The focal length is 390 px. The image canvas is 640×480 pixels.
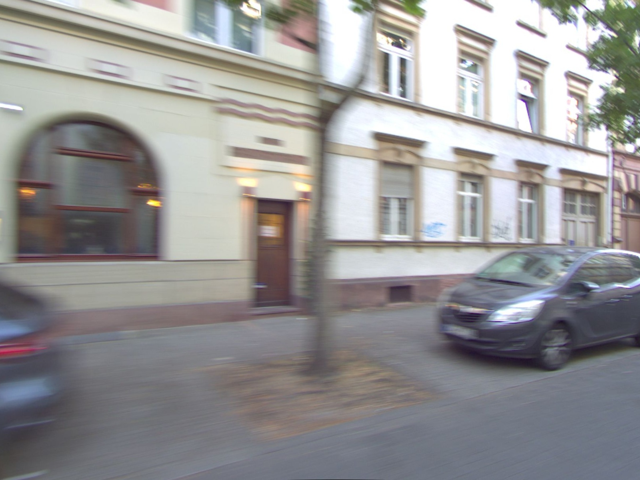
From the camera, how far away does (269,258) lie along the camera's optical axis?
8.56 meters

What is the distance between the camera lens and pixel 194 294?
7369 millimetres

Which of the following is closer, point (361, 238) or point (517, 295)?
point (517, 295)

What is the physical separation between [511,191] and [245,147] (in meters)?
8.37

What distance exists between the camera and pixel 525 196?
1292 cm

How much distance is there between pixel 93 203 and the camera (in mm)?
6924

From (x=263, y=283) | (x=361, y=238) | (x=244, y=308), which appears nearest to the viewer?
(x=244, y=308)

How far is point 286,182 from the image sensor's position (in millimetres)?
8319

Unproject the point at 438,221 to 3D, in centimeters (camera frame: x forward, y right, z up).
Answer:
(1040, 318, 47)

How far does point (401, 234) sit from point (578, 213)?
8.57m

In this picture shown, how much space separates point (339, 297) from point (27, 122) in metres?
6.30

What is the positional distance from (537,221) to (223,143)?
10285 millimetres

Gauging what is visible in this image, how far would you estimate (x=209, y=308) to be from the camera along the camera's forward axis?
7469 mm

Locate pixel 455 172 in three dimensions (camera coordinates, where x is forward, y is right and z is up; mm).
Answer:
(10996, 3841, 1842)

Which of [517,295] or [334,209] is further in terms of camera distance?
[334,209]

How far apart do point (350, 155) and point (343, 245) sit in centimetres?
203

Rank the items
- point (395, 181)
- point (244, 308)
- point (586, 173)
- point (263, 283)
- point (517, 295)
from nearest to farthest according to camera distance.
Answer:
1. point (517, 295)
2. point (244, 308)
3. point (263, 283)
4. point (395, 181)
5. point (586, 173)

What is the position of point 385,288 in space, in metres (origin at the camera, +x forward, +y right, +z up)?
(9.58, 1.60, -1.15)

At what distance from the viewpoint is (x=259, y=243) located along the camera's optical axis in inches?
334

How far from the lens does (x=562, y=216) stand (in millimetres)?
13592

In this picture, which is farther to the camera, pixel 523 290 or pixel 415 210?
pixel 415 210

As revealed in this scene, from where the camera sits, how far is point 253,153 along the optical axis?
26.2 ft

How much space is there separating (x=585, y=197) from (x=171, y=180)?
14.6m
